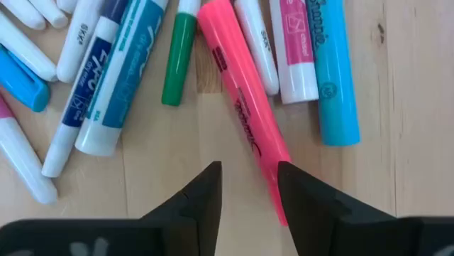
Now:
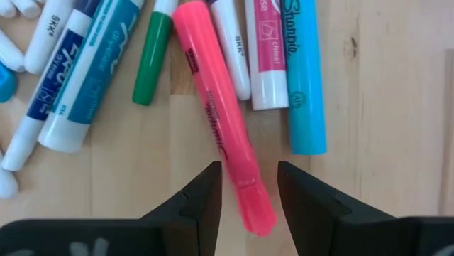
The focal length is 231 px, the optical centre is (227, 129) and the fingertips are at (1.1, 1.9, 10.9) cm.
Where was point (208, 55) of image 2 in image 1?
[235, 52]
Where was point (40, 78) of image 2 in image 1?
[73, 86]
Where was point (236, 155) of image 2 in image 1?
[269, 150]
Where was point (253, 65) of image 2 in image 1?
[281, 58]
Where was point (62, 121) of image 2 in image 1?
[96, 127]
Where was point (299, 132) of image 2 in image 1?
[330, 124]
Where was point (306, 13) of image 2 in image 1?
[332, 2]
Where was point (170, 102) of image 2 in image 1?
[198, 102]
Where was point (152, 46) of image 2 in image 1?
[179, 47]
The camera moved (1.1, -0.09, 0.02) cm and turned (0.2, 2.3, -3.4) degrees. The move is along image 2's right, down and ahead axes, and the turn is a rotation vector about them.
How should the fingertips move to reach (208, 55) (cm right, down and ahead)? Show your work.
Same point in image 1: (235, 52)
Lens distortion: small
Without the rotation = (235, 52) rotated by (-0.2, -2.3, 3.4) degrees = (230, 53)
Shift in x = 230 - 208 = 22 px
Pixels from centre = 230 - 227 = 3 px
Depth = (focal length · move right - pixels from centre · move ahead) / shift = (231 · 1.1 - 3 · 0.02) / 22 = (254.1 - 0.06) / 22 = 254.04 / 22 = 11.5 cm
Right of the camera = (x - centre x) · depth / focal length = (208 - 227) · 11.5 / 231 = -0.9 cm
Down from the camera = (y - centre y) · depth / focal length = (55 - 129) · 11.5 / 231 = -3.7 cm
From the fingertips = (right, down, depth) - fingertips = (-0.9, -3.7, 11.5) - (1.1, 1.9, 10.9) = (-2.0, -5.6, 0.6) cm
Would the fingertips close on that exact spot? no
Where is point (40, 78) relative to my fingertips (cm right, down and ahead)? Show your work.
Same point in image 1: (73, 86)
Lens distortion: small
Without the rotation = (73, 86) rotated by (-0.2, -2.3, 3.4) degrees = (62, 76)
Shift in x = 62 - 40 = 22 px
Pixels from centre = 62 - 227 = -165 px
Depth = (focal length · move right - pixels from centre · move ahead) / shift = (231 · 1.1 - (-165) · 0.02) / 22 = (254.1 - (-3.3)) / 22 = 257.4 / 22 = 11.7 cm
Right of the camera = (x - centre x) · depth / focal length = (40 - 227) · 11.7 / 231 = -9.5 cm
Down from the camera = (y - centre y) · depth / focal length = (78 - 129) · 11.7 / 231 = -2.6 cm
From the fingertips = (right, down, depth) - fingertips = (-9.5, -2.6, 11.7) - (1.1, 1.9, 10.9) = (-10.6, -4.5, 0.8) cm
Would the fingertips close on that exact spot? no
